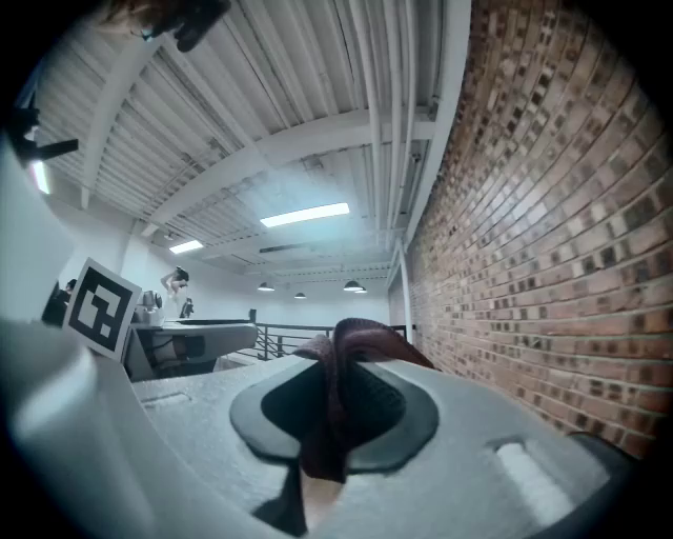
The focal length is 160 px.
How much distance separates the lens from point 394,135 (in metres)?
1.054

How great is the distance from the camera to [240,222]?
302.5 centimetres

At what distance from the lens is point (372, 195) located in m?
2.373

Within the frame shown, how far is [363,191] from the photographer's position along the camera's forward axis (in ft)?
7.477

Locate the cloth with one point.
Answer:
(351, 353)

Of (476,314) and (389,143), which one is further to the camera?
(389,143)

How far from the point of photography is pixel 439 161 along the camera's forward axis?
3.519 feet

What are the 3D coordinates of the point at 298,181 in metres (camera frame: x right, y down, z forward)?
(-0.563, -1.278, 2.073)

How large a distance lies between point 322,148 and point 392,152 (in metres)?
0.662

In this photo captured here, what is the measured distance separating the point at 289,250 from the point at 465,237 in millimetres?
3438

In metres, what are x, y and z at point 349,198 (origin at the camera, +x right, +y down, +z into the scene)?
(0.200, -1.180, 2.460)

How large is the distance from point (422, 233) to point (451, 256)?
82.0 centimetres

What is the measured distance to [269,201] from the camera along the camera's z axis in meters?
2.452

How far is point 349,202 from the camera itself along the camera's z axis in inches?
100.92

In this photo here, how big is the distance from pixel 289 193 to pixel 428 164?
194.6cm

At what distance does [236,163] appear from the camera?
4.644 feet

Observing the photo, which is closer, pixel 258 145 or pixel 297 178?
pixel 258 145
